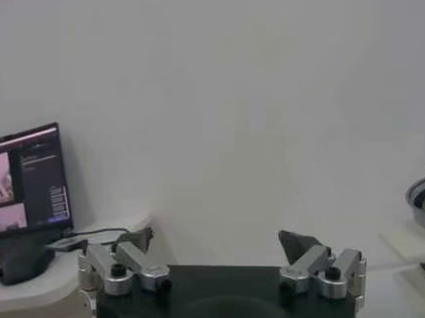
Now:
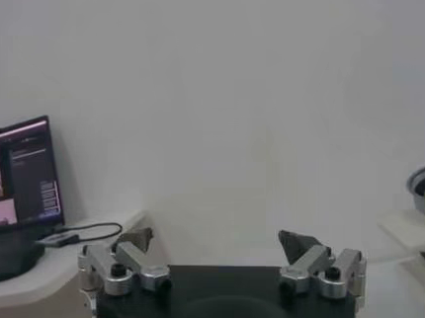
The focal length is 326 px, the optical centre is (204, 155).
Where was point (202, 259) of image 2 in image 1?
[207, 264]
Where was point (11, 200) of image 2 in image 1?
[21, 205]
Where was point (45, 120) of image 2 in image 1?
[55, 127]
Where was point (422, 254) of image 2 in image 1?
[421, 264]
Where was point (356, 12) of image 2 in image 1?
[359, 24]
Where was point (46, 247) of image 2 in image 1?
[56, 251]
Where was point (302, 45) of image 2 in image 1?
[307, 56]
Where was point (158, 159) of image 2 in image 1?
[165, 166]
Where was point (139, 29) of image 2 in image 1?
[147, 38]
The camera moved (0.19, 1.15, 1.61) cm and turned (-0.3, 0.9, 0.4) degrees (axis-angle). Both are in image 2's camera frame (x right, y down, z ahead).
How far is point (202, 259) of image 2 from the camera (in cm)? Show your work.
In image 1: (207, 264)
Lens distortion: small
Corrected for the turn = (207, 264) rotated by (0.3, -0.9, -0.4) degrees = (203, 262)
Parallax in y = 262 − 259 = 3 px, too small to triangulate
Estimated depth ≈ 72.0 cm
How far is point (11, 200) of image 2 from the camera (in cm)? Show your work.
In image 1: (21, 205)
Lens distortion: small
Corrected for the turn = (21, 205) rotated by (0.3, -0.9, -0.4) degrees = (15, 205)
Parallax in y = 205 − 200 = 5 px, too small to triangulate
Estimated depth ≈ 78.1 cm
